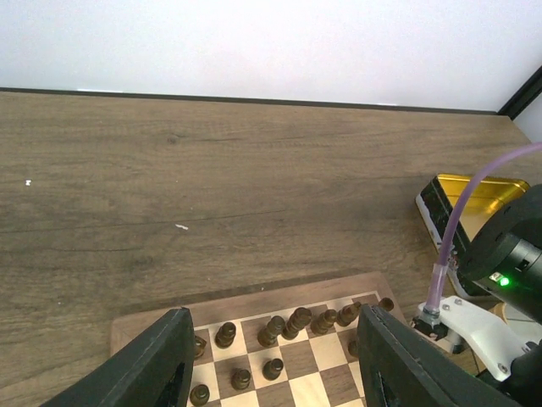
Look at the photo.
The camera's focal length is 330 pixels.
Operator: Let me know the depth of the spot at pixel (129, 143). (in m)
Robot: 0.45 m
Operator: Who's farther from the camera here, the spot at pixel (526, 116) or the spot at pixel (227, 211)?
Robot: The spot at pixel (526, 116)
Operator: How much distance separates the camera from the spot at pixel (103, 25)? (in m)
Robot: 0.45 m
Operator: Please compute the straight-line distance between the spot at pixel (227, 211) and the spot at pixel (526, 116). (in m)
Robot: 0.76 m
Operator: What is the distance between the camera and the spot at pixel (96, 38)? (in m)
Robot: 0.46 m
